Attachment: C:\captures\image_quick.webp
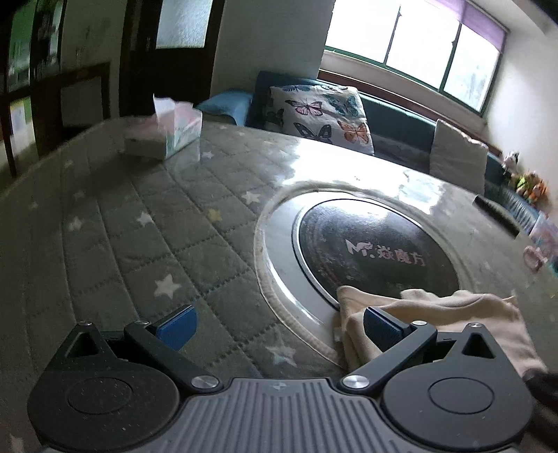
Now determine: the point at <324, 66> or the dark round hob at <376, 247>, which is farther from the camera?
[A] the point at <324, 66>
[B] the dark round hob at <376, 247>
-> A
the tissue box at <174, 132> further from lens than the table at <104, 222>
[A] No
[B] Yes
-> B
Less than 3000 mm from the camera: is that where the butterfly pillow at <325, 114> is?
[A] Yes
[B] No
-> A
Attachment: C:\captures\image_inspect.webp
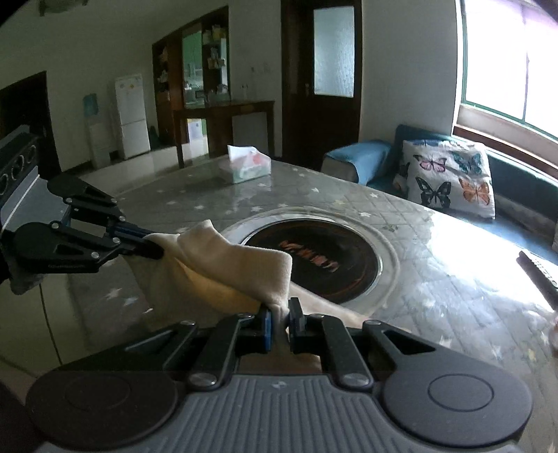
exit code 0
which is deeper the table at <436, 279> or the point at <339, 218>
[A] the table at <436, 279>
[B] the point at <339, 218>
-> B
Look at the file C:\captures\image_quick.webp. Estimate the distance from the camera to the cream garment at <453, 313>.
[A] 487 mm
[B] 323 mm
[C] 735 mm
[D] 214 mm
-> D
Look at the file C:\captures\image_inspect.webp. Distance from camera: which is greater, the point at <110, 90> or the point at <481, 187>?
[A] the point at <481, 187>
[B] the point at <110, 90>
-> B
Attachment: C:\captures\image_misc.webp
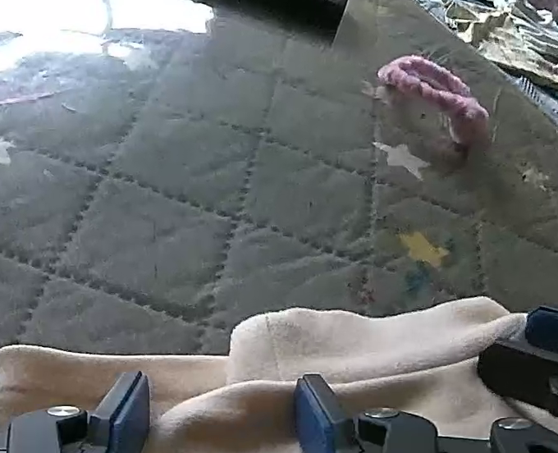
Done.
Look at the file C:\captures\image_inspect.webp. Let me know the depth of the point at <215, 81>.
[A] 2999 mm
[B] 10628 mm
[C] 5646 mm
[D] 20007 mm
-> A
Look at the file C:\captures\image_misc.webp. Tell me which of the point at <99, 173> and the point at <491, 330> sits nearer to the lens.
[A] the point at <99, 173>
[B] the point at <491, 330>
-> B
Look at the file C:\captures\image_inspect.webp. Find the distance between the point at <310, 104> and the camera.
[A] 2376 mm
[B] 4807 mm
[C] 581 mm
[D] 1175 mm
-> A
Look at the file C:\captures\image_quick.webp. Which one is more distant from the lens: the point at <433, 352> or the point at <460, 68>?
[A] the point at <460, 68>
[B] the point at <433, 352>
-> A
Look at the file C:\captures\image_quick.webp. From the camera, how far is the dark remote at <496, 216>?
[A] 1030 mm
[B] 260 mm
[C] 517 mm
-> C
